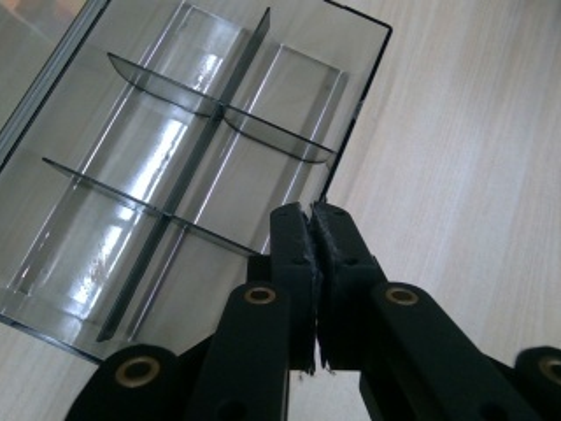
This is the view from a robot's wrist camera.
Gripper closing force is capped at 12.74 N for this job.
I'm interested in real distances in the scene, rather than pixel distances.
1. What distance is there between the spot at pixel x=423, y=104 and the spot at pixel x=402, y=64? Tell me briefly.
2.8cm or so.
2. How much distance lies between the spot at pixel x=172, y=227 and the spot at pixel x=525, y=162, point to point? Tell me briefly.
Straight line: 20.4cm.
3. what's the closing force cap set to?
The closing force is capped at 12.74 N.
4. In the actual world, the box seen at x=165, y=165 is how far from the spot at pixel x=78, y=274? Tell me briefly.
6.9cm or so.
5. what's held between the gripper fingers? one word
Nothing
6. how far between the spot at pixel x=260, y=209 and the spot at pixel x=523, y=286
Tell me briefly.
roughly 14.9cm
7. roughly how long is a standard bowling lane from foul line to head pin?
It's 60 feet, or about 18.3 m.
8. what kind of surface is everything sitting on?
Light wood-grain surface
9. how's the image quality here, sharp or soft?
It's a bit soft and low-res, with a muted look and some glare.
